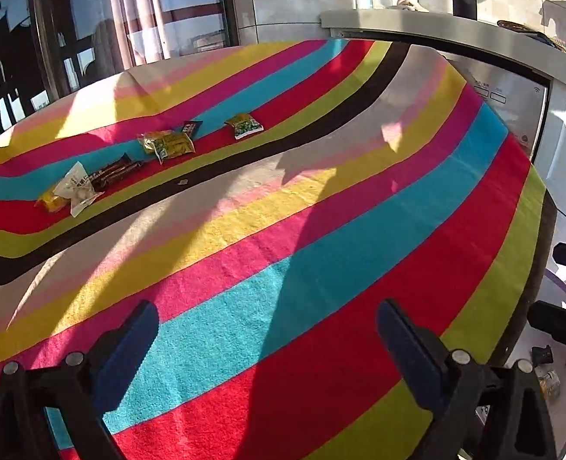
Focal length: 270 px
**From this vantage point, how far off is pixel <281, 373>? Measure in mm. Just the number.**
148

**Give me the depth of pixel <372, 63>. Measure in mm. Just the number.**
436

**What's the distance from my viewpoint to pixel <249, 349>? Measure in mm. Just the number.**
161

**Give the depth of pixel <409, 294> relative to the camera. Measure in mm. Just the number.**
183

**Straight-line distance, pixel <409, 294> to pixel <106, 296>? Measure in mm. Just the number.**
252

